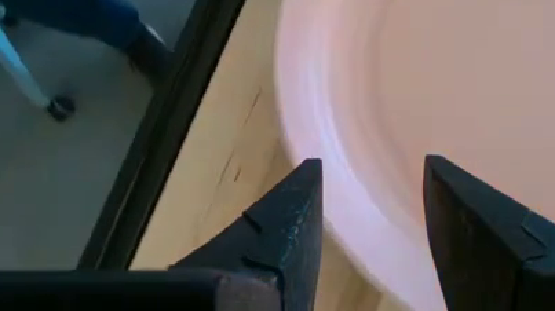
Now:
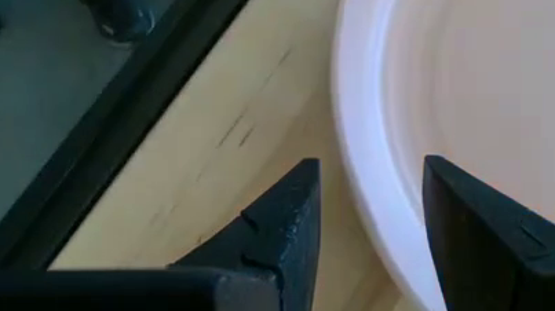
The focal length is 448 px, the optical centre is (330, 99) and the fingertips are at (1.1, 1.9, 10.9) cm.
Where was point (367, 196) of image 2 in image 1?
[330, 216]
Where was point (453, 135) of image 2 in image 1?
[409, 147]
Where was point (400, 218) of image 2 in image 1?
[374, 230]
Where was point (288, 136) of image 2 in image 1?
[270, 166]
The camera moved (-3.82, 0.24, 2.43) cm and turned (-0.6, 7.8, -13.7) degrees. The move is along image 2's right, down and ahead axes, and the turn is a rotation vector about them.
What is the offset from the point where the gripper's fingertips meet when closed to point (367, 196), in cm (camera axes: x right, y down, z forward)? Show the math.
Same point in image 1: (330, 216)
Lens distortion: small
Without the rotation = (330, 216) rotated by (0.6, -7.8, 13.7) degrees = (242, 202)
Parallax in x = 242 - 367 = -125 px
Pixels from centre = 242 - 330 = -88 px
Depth = (focal length * move right - pixels from centre * move ahead) / parallax = (448 * (-3.82) - (-88) * 2.43) / (-125) = (-1711.36 - (-213.84)) / (-125) = -1497.52 / (-125) = 12.0 cm
Right of the camera = (x - centre x) * depth / focal length = (367 - 330) * 12.0 / 448 = 1.0 cm
Down from the camera = (y - centre y) * depth / focal length = (196 - 99) * 12.0 / 448 = 2.6 cm
Offset = (right, down, depth) - fingertips = (1.0, 2.6, 12.0) - (1.1, 1.9, 10.9) = (-0.1, 0.7, 1.1) cm
Between the fingers? maybe
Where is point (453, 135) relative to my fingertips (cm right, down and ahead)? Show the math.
Same point in image 1: (409, 147)
Lens distortion: small
Without the rotation = (409, 147) rotated by (0.6, -7.8, 13.7) degrees = (335, 152)
Parallax in x = 335 - 453 = -118 px
Pixels from centre = 335 - 330 = 5 px
Depth = (focal length * move right - pixels from centre * move ahead) / parallax = (448 * (-3.82) - 5 * 2.43) / (-118) = (-1711.36 - 12.15) / (-118) = -1723.51 / (-118) = 14.6 cm
Right of the camera = (x - centre x) * depth / focal length = (453 - 330) * 14.6 / 448 = 4.0 cm
Down from the camera = (y - centre y) * depth / focal length = (135 - 99) * 14.6 / 448 = 1.2 cm
Offset = (right, down, depth) - fingertips = (4.0, 1.2, 14.6) - (1.1, 1.9, 10.9) = (2.9, -0.7, 3.7) cm
Between the fingers? no
